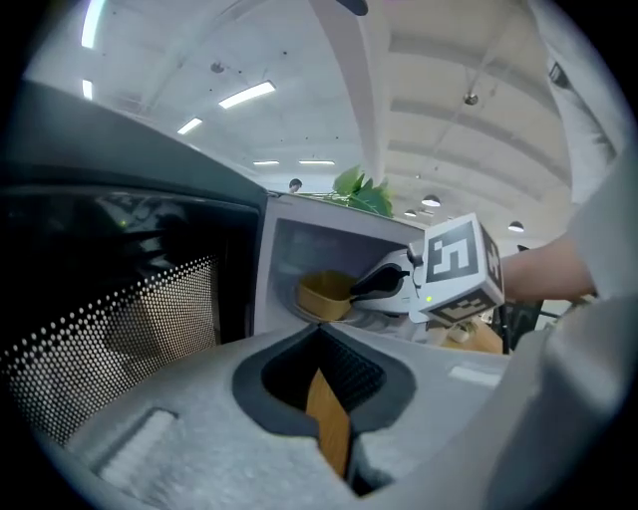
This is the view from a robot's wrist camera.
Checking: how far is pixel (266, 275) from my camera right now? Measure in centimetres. It's about 19.5 cm away.
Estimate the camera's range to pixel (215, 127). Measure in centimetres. About 306.5 cm from the camera.
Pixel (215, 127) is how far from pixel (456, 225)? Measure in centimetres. 549.8 cm or so.
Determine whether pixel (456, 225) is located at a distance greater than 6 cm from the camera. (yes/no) yes
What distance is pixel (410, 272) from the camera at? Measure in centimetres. Roughly 17.1 cm from the viewpoint.
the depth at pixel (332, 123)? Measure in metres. About 3.006 m from the camera.
